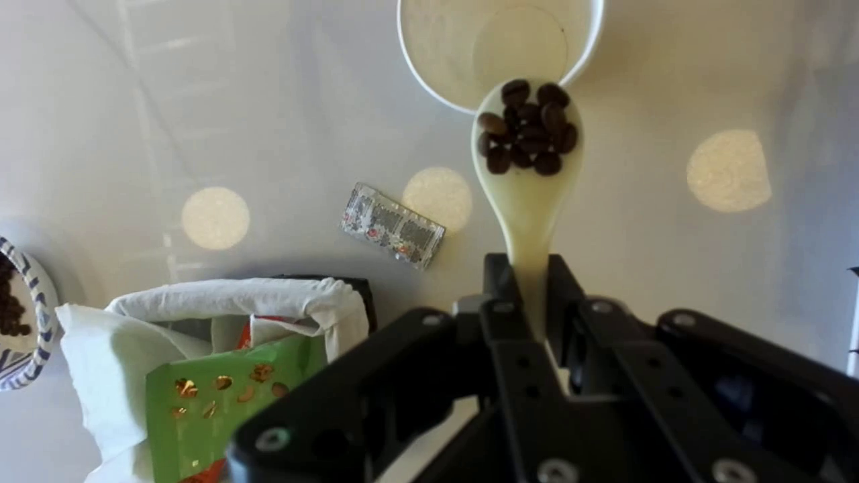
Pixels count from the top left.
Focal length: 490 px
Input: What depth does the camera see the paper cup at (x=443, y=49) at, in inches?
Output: 10.5 in
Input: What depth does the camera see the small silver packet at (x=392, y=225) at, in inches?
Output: 14.0 in
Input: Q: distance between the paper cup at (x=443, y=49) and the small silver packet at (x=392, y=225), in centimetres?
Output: 13.2 cm
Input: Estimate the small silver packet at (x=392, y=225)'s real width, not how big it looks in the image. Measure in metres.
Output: 0.035 m
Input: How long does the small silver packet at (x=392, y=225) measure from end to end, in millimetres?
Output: 75 mm
